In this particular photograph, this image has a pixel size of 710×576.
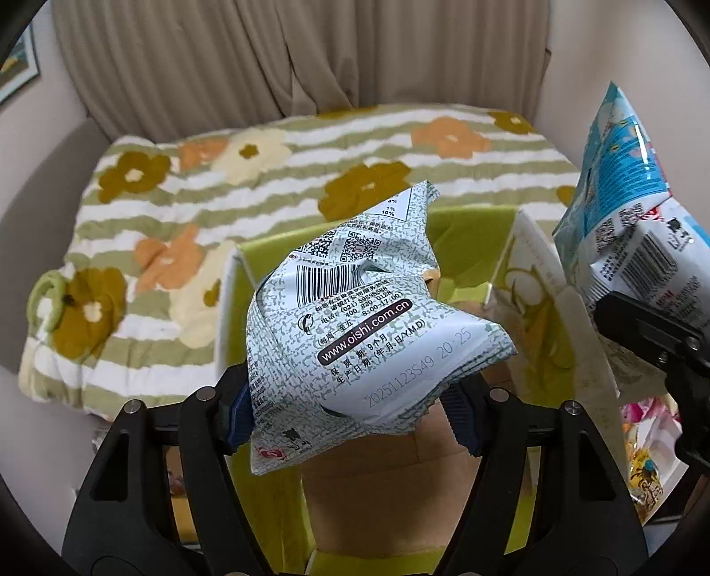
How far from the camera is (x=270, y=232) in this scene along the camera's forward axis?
0.661m

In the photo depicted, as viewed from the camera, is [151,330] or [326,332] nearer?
[326,332]

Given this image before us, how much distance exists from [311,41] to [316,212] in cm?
69.8

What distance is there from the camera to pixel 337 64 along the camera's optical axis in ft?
2.837

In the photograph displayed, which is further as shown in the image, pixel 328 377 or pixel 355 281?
pixel 355 281

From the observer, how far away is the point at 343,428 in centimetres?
7.8

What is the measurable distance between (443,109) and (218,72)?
985 mm

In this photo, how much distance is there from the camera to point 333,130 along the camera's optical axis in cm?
93.1

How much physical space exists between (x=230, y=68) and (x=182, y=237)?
0.744 meters

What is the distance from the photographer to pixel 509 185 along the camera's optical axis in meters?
0.740

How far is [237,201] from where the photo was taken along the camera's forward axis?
0.743 metres

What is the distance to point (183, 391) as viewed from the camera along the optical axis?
43.5 cm

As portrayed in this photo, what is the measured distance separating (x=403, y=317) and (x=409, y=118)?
110.6 centimetres

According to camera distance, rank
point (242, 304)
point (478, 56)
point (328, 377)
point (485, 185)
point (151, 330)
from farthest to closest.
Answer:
point (478, 56), point (485, 185), point (151, 330), point (242, 304), point (328, 377)

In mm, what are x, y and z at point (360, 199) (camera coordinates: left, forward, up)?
(-17, 713, 199)

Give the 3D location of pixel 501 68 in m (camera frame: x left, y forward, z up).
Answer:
(-0.717, 0.896, 0.999)

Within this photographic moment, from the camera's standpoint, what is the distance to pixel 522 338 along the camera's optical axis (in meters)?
0.236

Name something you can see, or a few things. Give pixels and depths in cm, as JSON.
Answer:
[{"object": "green box", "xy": [466, 239], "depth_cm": 24.5}, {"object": "grey-green bag", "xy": [355, 319], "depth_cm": 7.7}]
